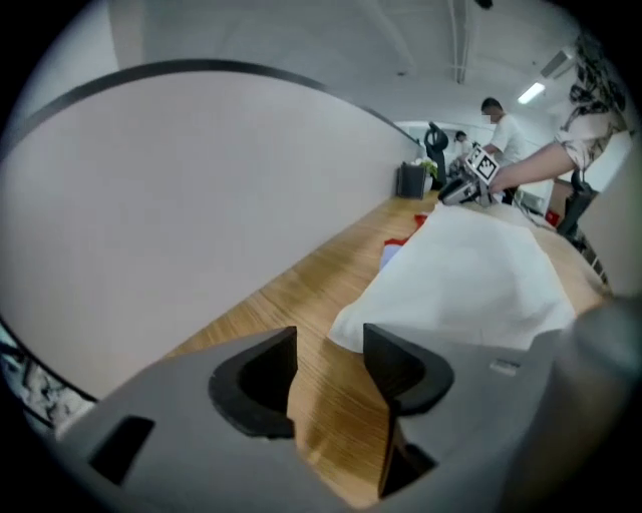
Prompt: Which is closer: the curved white wall seen at (200, 199), the surface at (407, 188)? Use a full sentence.
Response: Checking the curved white wall seen at (200, 199) against the surface at (407, 188), the one with less depth is the curved white wall seen at (200, 199).

Prompt: Straight-line distance, the curved white wall seen at (200, 199) to the surface at (360, 309)? I need it in mm. Use a full sentence.
Response: The real-world distance between the curved white wall seen at (200, 199) and the surface at (360, 309) is approximately 168 mm.

Prompt: The surface at (318, 381) is how far from the camera? I need it in mm. Use a full sentence.
Response: The estimated depth of the surface at (318, 381) from the camera is 93 mm.

Prompt: Looking at this photo, what's the depth of the surface at (393, 142)? I need it in mm. Use a full sentence.
Response: The surface at (393, 142) is at a depth of 395 mm.

Prompt: Compare the surface at (384, 158) with the surface at (360, 309): which one is closer to the camera? Use a full sentence.
Response: From the camera's viewpoint, the closer of the surface at (384, 158) and the surface at (360, 309) is the surface at (360, 309).

Prompt: i need the depth for the surface at (311, 280)
I need it in mm. Use a full sentence.
Response: The surface at (311, 280) lies at roughly 188 mm from the camera.

Prompt: What is the depth value of the surface at (341, 133)? I need it in mm. Use a full sentence.
Response: Along the camera's viewing axis, the surface at (341, 133) is 208 mm out.

